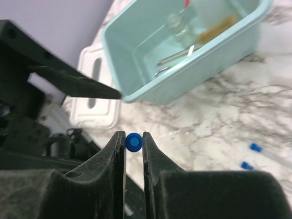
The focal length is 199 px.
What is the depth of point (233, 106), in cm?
40.2
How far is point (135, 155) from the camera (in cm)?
51.5
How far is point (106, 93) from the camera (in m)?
0.209
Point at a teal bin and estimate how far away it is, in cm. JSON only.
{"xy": [239, 31], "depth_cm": 28.5}
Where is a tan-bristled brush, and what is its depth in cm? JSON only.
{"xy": [216, 27], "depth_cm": 43.7}
